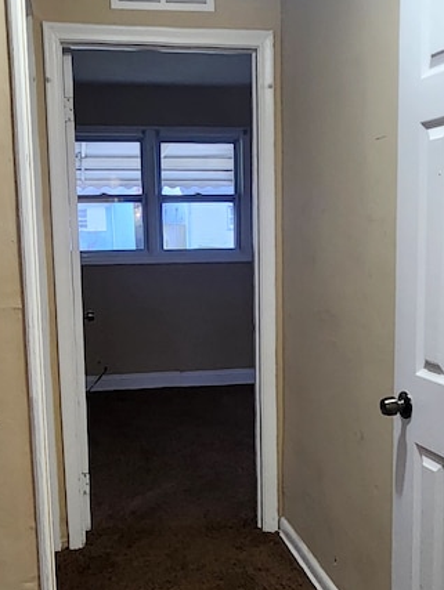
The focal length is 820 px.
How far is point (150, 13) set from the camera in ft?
10.6

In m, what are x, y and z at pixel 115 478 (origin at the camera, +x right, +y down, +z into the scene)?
(-0.55, 0.96, 4.20)

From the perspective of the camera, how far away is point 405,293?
206 centimetres

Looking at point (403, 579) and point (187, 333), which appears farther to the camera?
point (187, 333)

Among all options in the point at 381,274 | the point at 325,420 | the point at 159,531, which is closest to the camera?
the point at 381,274

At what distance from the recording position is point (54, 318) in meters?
3.27

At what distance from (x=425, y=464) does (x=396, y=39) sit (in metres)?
1.09

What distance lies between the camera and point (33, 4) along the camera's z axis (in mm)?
3137

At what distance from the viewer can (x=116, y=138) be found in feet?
21.8

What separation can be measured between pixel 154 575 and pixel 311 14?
6.84ft

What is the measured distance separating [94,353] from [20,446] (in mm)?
4610

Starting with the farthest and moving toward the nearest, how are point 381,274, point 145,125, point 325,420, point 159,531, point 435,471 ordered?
point 145,125 → point 159,531 → point 325,420 → point 381,274 → point 435,471

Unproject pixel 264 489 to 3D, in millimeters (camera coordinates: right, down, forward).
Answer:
(182, 829, 3425)

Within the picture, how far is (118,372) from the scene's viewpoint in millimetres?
6593

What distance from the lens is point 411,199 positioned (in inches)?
79.7

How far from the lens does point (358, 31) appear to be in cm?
245

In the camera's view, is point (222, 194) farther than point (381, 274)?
Yes

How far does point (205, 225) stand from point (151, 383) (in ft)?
4.53

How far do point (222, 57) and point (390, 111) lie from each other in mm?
3576

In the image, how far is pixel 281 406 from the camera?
3.39 m

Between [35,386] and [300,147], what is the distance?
4.99 feet

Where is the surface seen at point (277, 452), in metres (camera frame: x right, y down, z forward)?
(0.23, 0.66, 3.40)
